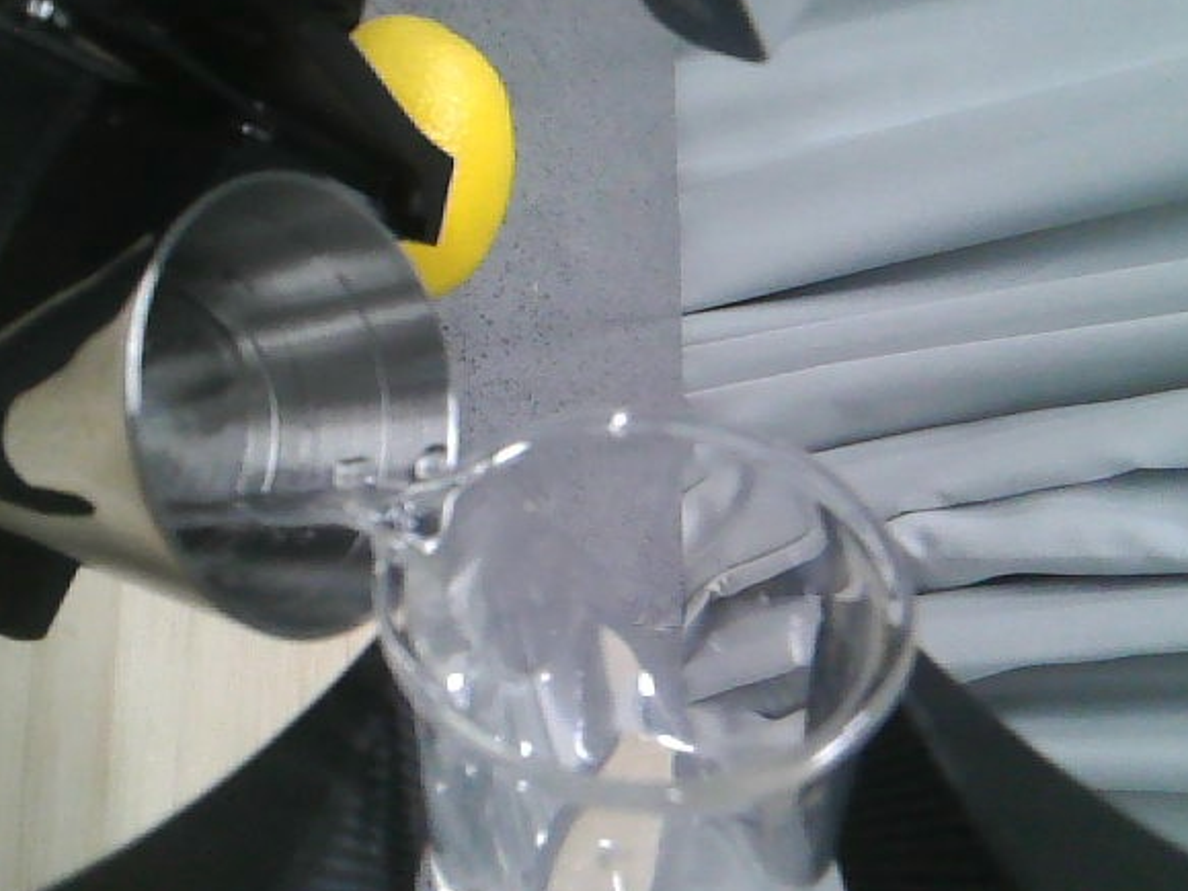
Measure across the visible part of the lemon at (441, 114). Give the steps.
Physical size ≈ 6.9 cm
Edges: (418, 18), (477, 266)
Apparent size = √((477 - 418)² + (266 - 18)²) = 255 px
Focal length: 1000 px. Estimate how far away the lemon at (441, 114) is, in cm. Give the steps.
Distance = focal length × physical size / apparent size = 1000 × 6.9 / 255 = 27.1 cm
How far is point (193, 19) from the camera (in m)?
0.125
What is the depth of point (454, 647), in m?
0.105
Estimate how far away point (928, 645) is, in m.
0.540
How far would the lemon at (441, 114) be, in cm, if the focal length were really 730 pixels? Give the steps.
Distance = focal length × physical size / apparent size = 730 × 6.9 / 255 = 19.8 cm
